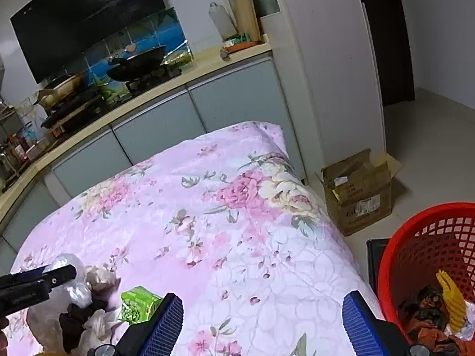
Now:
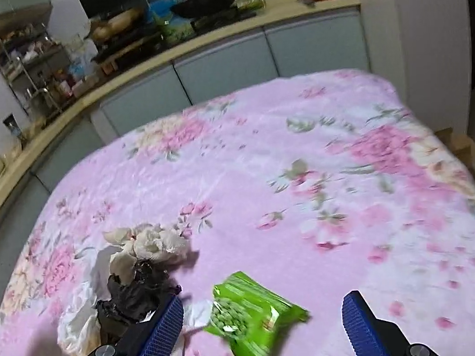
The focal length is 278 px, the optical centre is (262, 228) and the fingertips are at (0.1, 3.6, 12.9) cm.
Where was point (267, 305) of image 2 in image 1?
[148, 299]
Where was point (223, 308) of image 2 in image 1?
[127, 305]
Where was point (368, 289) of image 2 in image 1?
[211, 286]
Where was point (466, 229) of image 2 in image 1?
[283, 237]
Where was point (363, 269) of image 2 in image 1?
[209, 275]
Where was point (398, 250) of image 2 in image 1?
[231, 260]
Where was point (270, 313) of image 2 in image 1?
[149, 303]
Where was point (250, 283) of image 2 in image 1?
[143, 290]
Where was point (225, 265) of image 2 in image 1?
[134, 284]
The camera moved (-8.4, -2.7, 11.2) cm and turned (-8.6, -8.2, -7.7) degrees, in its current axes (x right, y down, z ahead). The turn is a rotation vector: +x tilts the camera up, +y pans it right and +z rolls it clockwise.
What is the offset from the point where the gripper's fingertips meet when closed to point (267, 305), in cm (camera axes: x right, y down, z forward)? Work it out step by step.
Match in image 1: (148, 299)
Lens distortion: too large to triangulate
Depth ≈ 15.7 cm
Right of the camera ≈ 0.2 cm
Down from the camera ≈ 4.5 cm
From the fingertips = (right, down, depth) - fingertips = (0.2, 4.5, 15.7) - (0.1, 3.6, 12.9) = (0.1, 0.9, 2.8) cm
Between the fingers? no
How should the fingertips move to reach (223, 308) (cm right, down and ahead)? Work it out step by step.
Match in image 1: (127, 305)
Lens distortion: too large to triangulate
Depth ≈ 16.7 cm
Right of the camera ≈ -2.5 cm
Down from the camera ≈ 5.0 cm
From the fingertips = (right, down, depth) - fingertips = (-2.5, 5.0, 16.7) - (0.1, 3.6, 12.9) = (-2.6, 1.4, 3.8) cm
Between the fingers? no
